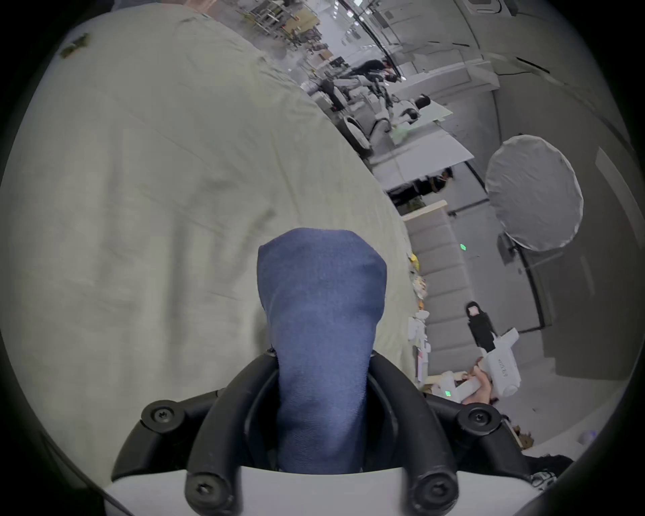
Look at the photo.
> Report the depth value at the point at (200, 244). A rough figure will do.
Looks like 17 centimeters.
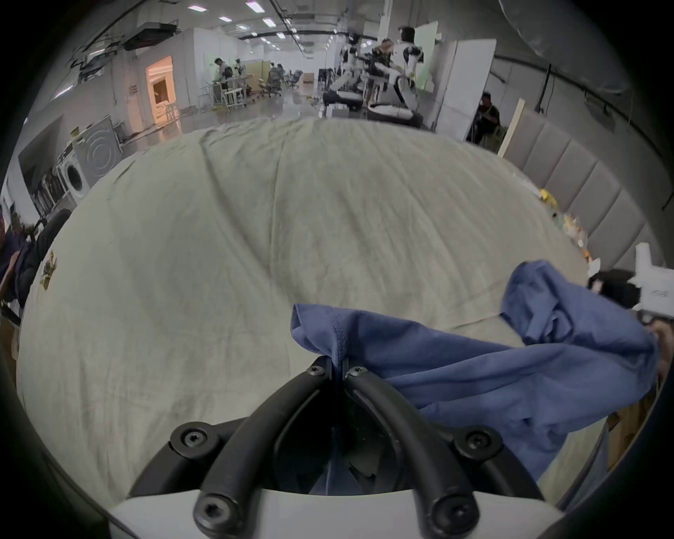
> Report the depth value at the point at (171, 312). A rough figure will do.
Looks like 16 centimeters.
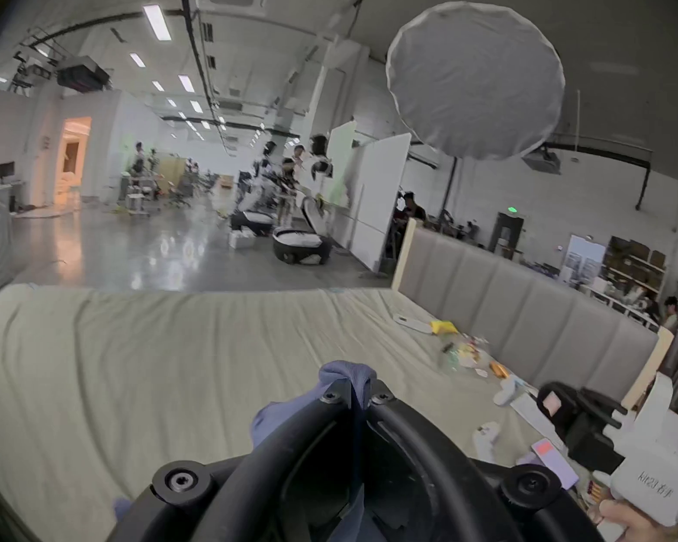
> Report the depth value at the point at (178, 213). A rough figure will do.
Looks like 456 centimeters.
